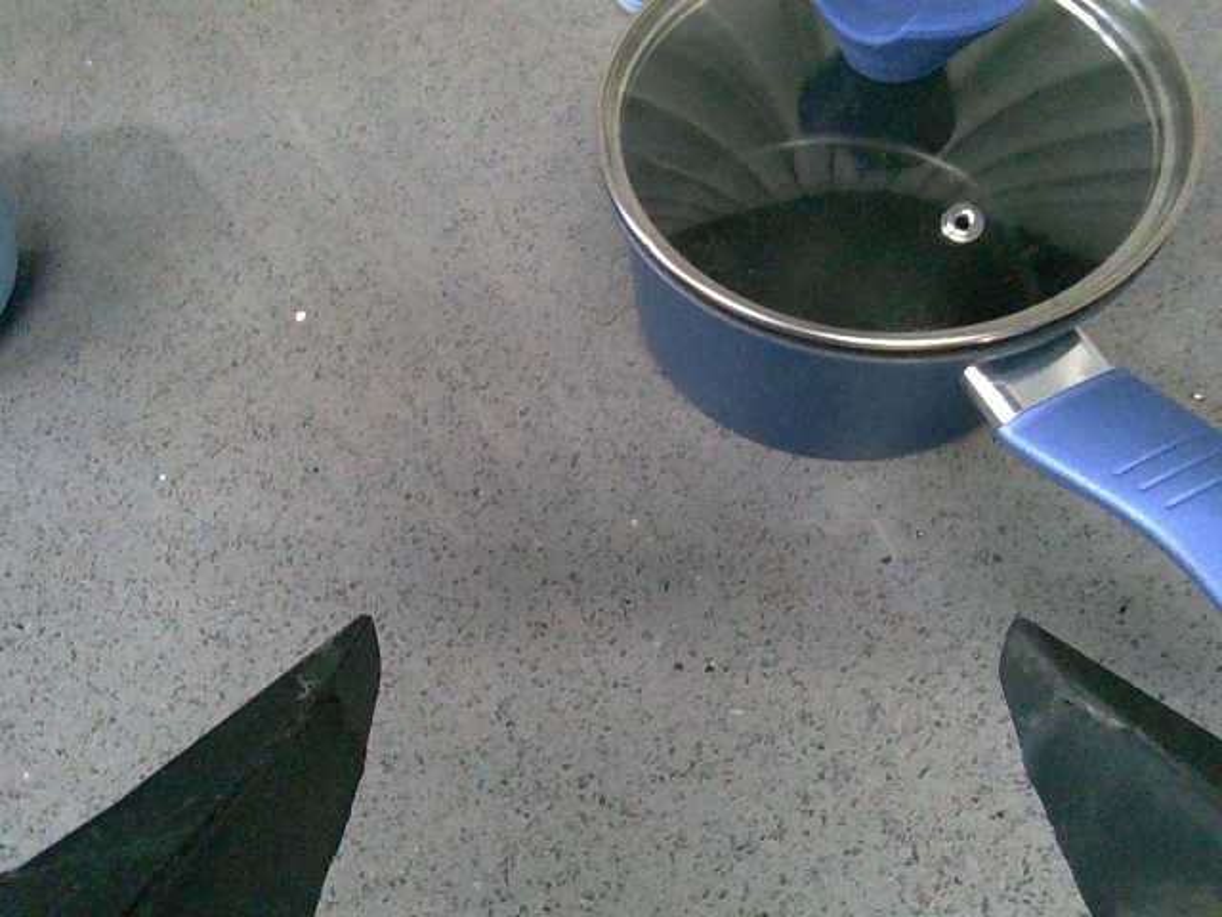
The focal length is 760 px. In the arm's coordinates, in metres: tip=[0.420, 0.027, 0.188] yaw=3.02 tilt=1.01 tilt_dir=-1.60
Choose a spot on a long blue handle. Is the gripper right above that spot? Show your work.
Long blue handle: pixel (1110, 438)
Spot straight below the gripper: (702, 772)
Offset right in the image ≈ 0.105 m
Offset up in the image ≈ 0.068 m
Image right, in the arm's axes = (cos(yaw), sin(yaw)) = (cos(3.02), sin(3.02)) = (-0.993, 0.121)
Image up, in the arm's axes = (-sin(yaw), cos(yaw)) = (-0.121, -0.993)
Move = offset right × image right + offset up × image up = 0.105 × (-0.993, 0.121) + 0.068 × (-0.121, -0.993) = (-0.112, -0.055) m
Target = tip + move = (0.420, 0.027) + (-0.112, -0.055) = (0.308, -0.028) m
Length of the move = √((-0.112)² + (-0.055)²) = 0.125 m
Lined up (within 0.02 m)? 0.125 ≥ 0.02, so no
